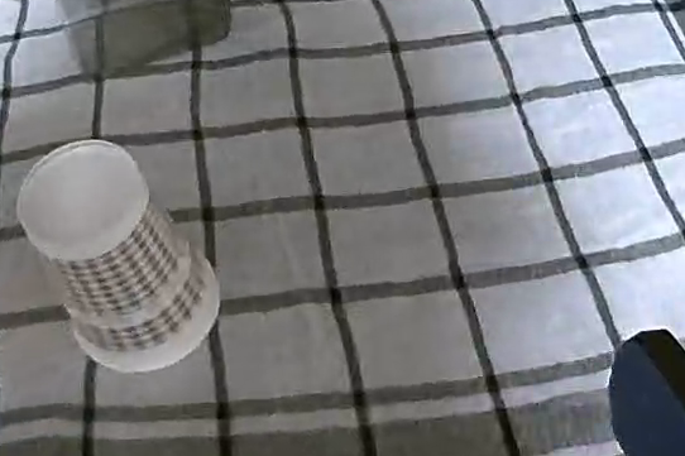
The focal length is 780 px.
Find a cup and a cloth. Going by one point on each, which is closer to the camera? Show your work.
Cup: at (139, 291), depth ~ 30.1 cm
Cloth: at (512, 137), depth ~ 40.4 cm
Depths: 30.1 < 40.4
Closer: cup
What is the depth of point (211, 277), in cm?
35.8
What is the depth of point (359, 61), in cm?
45.1
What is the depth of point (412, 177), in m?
0.394
